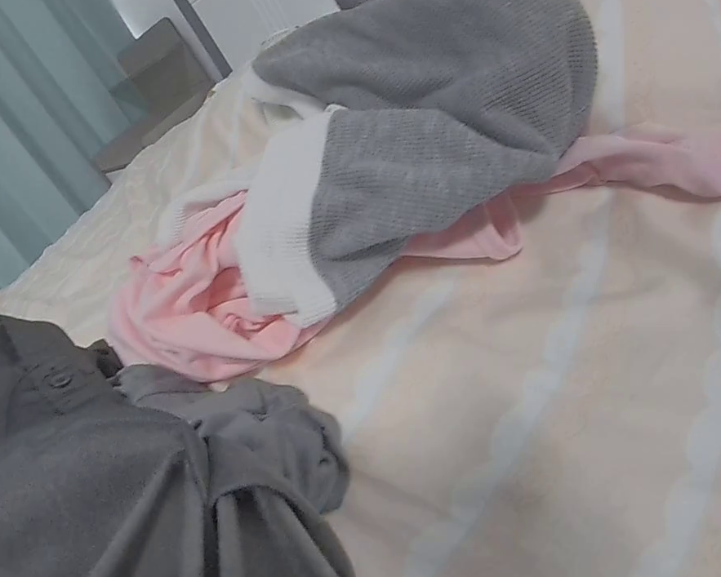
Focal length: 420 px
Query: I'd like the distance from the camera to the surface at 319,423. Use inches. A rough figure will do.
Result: 9 inches.
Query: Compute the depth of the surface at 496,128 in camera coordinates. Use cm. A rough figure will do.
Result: 24 centimeters.
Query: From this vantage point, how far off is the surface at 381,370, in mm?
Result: 244 millimeters.
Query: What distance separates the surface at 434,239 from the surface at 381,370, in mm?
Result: 83 millimeters.
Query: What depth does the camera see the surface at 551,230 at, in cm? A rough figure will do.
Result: 26 centimeters.
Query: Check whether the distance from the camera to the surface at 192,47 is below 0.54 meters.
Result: No.
